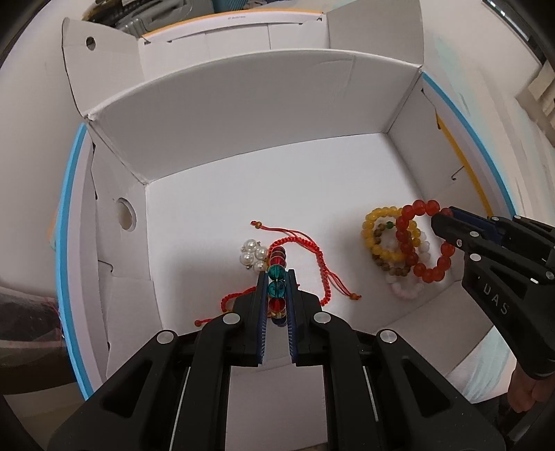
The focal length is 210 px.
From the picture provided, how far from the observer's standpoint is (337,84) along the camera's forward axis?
0.164 metres

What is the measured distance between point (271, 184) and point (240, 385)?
206mm

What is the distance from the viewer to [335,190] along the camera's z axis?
0.218 m

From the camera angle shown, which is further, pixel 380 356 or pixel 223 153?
pixel 223 153

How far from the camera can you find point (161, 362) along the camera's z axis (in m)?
0.049

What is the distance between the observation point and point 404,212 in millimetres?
166

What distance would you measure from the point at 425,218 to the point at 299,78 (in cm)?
20.8

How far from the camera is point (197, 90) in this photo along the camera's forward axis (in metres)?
0.136

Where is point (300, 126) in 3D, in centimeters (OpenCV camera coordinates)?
(2.6, -11.0, 21.2)

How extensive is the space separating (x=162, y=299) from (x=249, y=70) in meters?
0.219

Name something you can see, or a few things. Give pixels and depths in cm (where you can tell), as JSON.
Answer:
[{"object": "pale pink bead bracelet", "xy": [406, 289]}, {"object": "open white cardboard box", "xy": [242, 115], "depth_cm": 17.6}, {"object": "brown bead bracelet", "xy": [385, 267]}, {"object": "yellow bead bracelet", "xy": [367, 226]}, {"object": "red cord bracelet", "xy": [312, 250]}]

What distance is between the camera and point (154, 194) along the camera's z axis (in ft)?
0.696

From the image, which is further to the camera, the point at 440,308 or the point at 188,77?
the point at 440,308

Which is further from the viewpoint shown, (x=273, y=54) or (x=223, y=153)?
(x=223, y=153)

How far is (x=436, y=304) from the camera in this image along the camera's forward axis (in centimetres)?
18.2

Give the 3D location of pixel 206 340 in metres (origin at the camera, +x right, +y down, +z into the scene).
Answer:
(-0.023, 0.038, 0.062)

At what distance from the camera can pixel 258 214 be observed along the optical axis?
0.208 meters

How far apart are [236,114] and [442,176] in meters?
0.226
